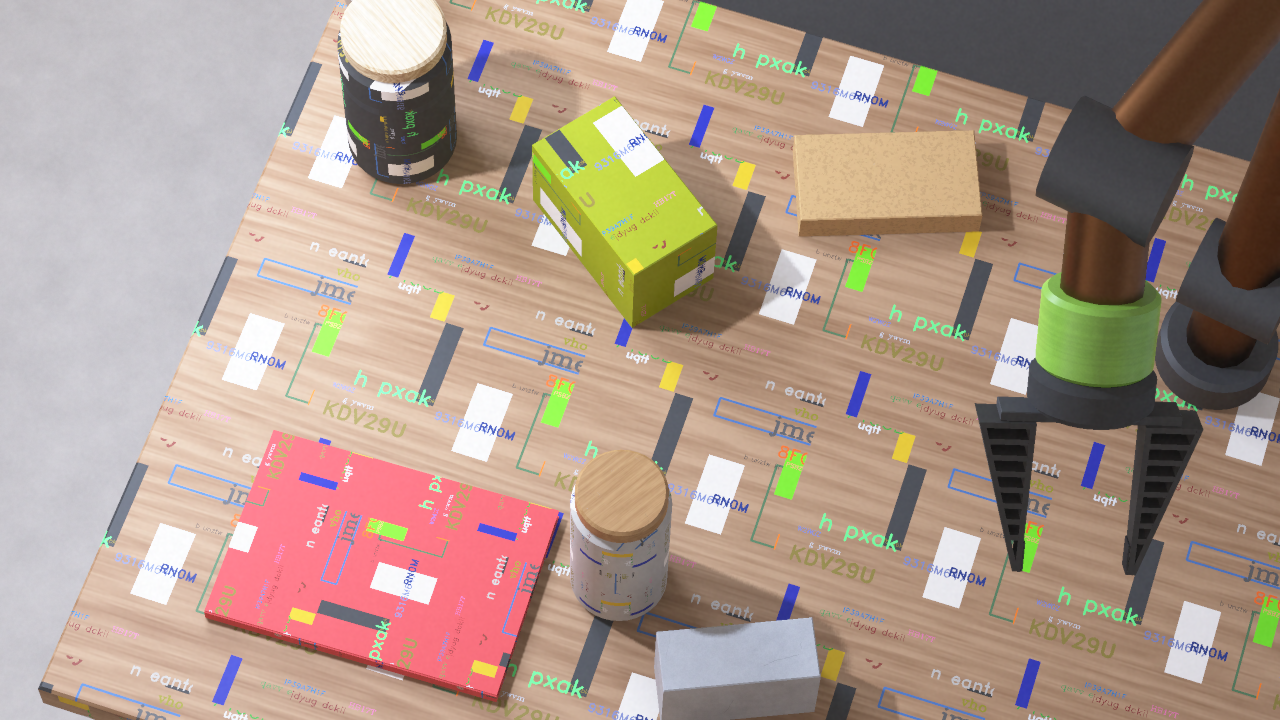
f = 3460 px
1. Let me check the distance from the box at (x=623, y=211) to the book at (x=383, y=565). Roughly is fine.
0.3m
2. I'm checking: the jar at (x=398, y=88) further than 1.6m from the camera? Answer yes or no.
yes
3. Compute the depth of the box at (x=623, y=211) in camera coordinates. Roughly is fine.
2.3m
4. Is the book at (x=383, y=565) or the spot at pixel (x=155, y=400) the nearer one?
the book at (x=383, y=565)
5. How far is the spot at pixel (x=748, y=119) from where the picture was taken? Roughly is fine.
2.5m
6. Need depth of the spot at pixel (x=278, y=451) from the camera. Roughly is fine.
2.3m
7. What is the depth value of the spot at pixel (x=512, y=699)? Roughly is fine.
2.3m
